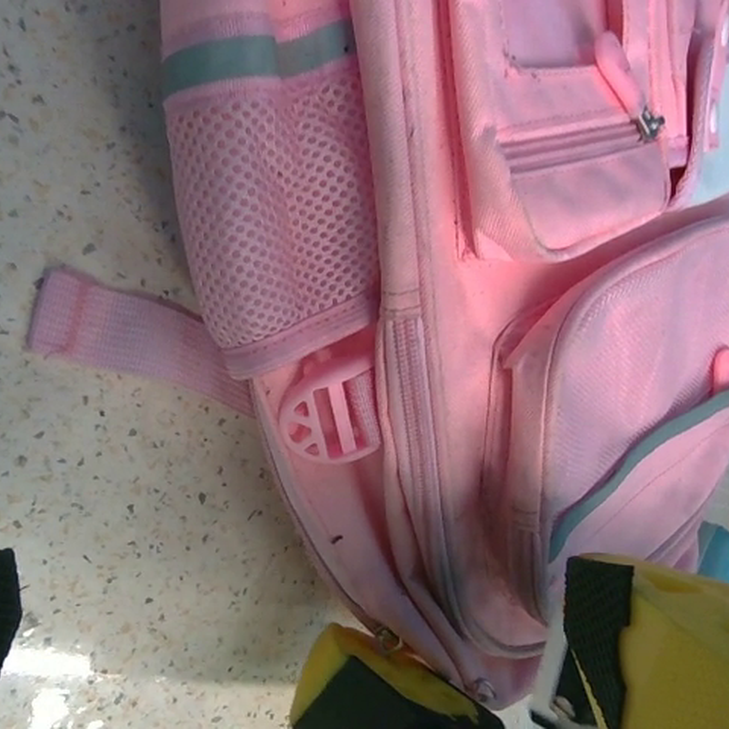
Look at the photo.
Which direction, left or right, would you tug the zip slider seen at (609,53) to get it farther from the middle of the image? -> right
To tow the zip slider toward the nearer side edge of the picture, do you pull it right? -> yes
